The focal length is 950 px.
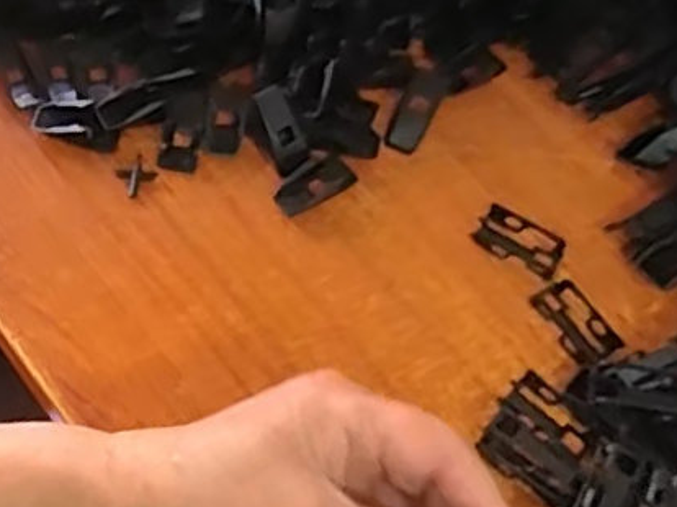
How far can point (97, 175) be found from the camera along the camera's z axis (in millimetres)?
434

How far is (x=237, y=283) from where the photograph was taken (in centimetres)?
42.3

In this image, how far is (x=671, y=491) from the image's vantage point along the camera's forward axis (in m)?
0.408

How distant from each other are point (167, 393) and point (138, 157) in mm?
118

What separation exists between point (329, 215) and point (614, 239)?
0.443ft

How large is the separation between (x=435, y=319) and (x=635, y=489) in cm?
10.3

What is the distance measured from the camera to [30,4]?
0.448 meters

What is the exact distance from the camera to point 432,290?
17.52 inches

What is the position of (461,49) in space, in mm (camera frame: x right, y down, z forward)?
(62, -105, 511)

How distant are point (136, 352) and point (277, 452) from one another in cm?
10.1

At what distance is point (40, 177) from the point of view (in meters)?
0.426

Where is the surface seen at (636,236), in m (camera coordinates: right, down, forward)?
(0.135, -0.008, 0.476)

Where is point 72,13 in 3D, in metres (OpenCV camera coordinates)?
(-0.130, -0.118, 0.453)

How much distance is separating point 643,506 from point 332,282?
0.505ft

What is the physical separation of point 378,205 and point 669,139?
5.60 inches

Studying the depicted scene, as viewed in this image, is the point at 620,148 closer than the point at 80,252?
No

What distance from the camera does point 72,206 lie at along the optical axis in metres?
0.423

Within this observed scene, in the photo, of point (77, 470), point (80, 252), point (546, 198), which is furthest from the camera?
point (546, 198)

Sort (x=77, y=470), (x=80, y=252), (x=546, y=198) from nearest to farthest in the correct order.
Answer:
(x=77, y=470) < (x=80, y=252) < (x=546, y=198)

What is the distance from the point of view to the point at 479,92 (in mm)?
503

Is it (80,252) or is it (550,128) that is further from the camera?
(550,128)

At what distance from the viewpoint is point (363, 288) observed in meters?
0.436

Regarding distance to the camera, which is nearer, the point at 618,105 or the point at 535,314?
the point at 535,314
